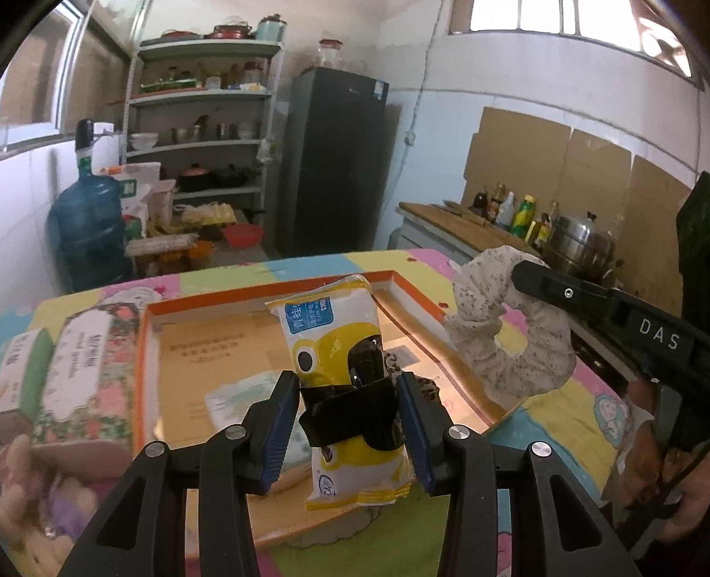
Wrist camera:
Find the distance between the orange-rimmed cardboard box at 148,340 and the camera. Maybe 20.3 centimetres.
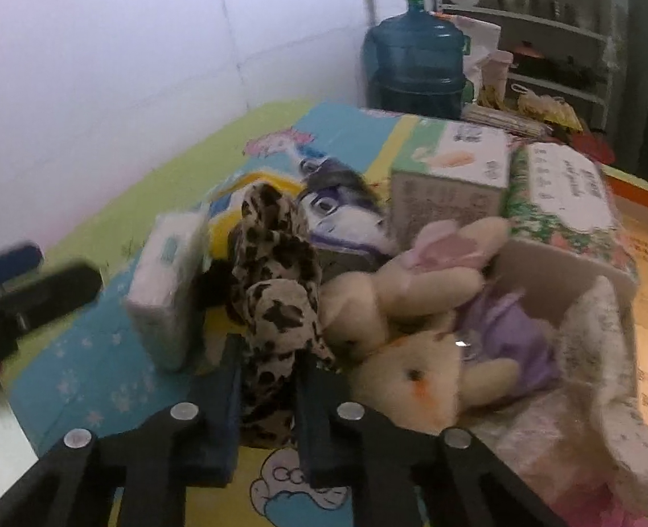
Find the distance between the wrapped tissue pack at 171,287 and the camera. Maybe 12.8 centimetres.
